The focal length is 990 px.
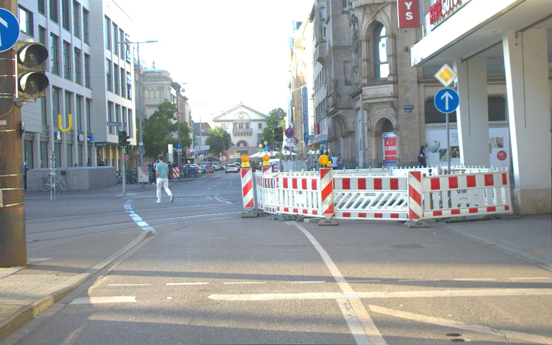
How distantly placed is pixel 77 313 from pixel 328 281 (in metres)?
3.47

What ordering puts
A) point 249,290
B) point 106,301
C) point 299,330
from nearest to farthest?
1. point 299,330
2. point 106,301
3. point 249,290

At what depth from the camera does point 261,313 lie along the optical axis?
31.3ft

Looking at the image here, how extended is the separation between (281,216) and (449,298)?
1347 centimetres

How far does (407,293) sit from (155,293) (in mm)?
2783

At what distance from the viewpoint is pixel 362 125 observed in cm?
6271

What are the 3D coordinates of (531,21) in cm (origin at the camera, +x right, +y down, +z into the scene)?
(530, -302, 2028)

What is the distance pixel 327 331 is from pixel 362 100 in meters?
54.6

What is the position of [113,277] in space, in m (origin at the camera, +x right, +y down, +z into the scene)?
(-2.07, 1.39, 12.74)

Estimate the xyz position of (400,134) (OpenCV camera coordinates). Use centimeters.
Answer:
(674, -180, 5244)

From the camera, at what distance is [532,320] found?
355 inches

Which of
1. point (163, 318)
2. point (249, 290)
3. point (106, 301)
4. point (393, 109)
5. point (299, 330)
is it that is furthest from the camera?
point (393, 109)

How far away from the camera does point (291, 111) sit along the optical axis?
4856 cm

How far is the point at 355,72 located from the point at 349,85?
3.06 feet

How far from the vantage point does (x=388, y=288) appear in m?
11.2

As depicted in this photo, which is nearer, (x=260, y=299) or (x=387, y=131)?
(x=260, y=299)

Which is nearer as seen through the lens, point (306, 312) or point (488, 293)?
point (306, 312)

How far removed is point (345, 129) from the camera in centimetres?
7713

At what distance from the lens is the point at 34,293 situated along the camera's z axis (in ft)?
34.6

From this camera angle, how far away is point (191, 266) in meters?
13.7

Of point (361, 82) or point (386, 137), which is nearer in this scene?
point (386, 137)

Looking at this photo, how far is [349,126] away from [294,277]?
5613cm

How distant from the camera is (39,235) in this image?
69.5 ft
